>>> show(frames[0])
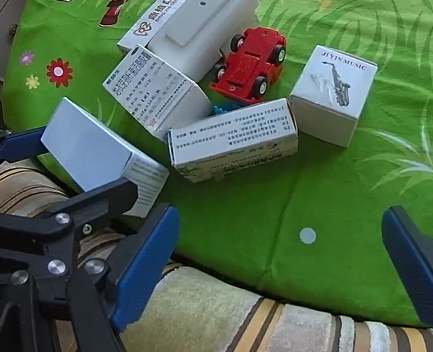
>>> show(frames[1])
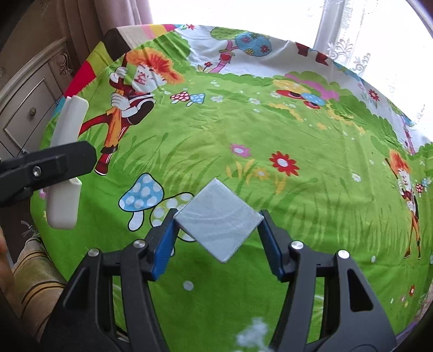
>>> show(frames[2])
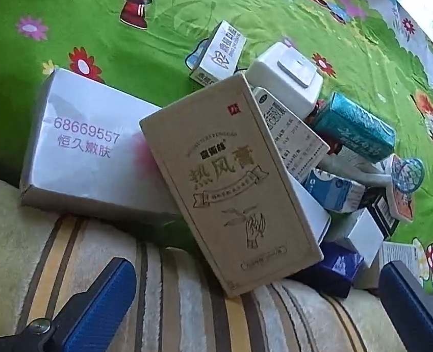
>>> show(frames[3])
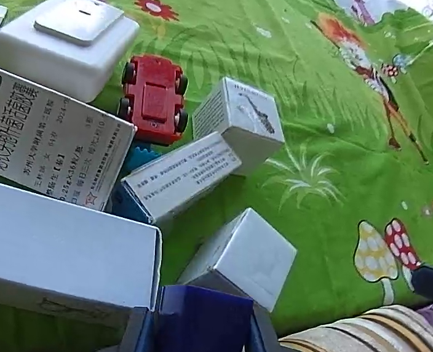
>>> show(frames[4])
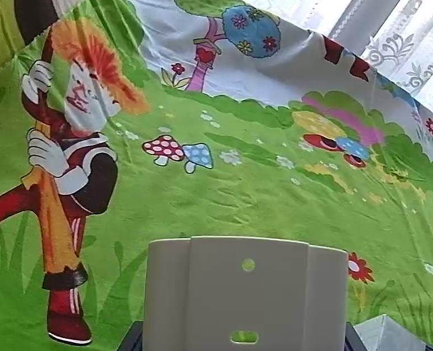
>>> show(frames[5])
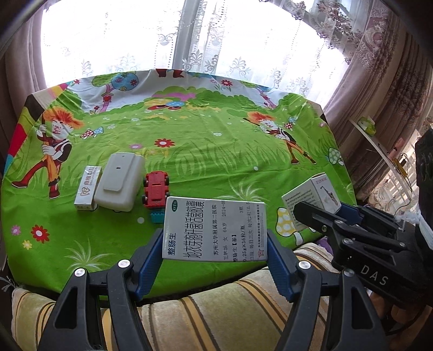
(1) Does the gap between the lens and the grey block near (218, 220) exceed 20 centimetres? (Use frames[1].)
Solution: no
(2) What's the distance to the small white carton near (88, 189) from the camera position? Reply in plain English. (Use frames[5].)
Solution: Measured from the camera, the small white carton near (88, 189) is 19.6 centimetres away.
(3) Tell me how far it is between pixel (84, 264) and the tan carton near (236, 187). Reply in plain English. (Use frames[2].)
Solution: distance from pixel (84, 264) to the tan carton near (236, 187) is roughly 7.7 centimetres
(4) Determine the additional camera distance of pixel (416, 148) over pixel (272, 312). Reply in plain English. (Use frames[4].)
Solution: The depth offset of pixel (416, 148) relative to pixel (272, 312) is 42.2 centimetres.
